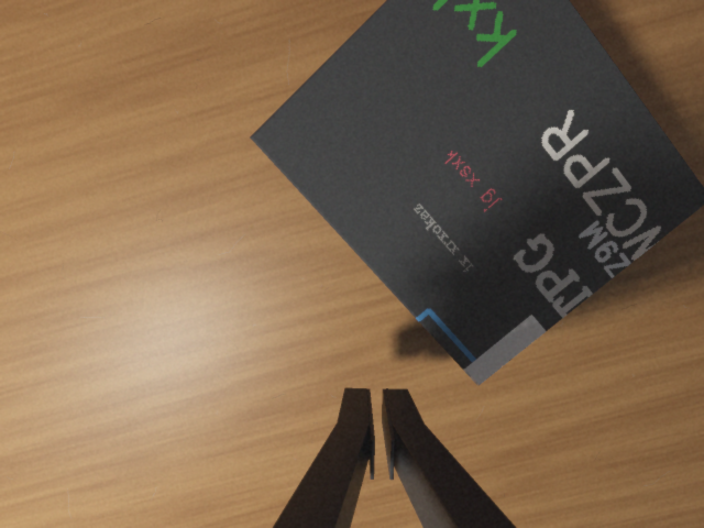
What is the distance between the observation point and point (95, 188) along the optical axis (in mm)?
139

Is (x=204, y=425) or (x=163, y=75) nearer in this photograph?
(x=163, y=75)

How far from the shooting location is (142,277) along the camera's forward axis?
0.14 metres

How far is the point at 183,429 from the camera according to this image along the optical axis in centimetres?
15.7

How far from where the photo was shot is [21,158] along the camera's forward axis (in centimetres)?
13.7

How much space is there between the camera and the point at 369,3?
5.02 inches

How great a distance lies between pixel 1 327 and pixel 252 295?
11.5 cm

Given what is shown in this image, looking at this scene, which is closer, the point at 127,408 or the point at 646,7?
the point at 646,7

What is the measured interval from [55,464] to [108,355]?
65mm

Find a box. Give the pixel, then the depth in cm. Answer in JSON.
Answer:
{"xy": [482, 166], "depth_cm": 10.6}

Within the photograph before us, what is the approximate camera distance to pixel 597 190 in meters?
0.11

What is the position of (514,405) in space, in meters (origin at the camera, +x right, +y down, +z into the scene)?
(0.077, 0.067, 0.155)

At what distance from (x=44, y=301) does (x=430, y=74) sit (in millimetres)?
184

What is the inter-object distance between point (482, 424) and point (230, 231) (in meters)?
0.15

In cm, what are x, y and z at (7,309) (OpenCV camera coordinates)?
(-15.5, 2.1, 14.7)

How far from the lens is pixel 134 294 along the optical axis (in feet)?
0.48

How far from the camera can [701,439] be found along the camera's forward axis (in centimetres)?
15.9
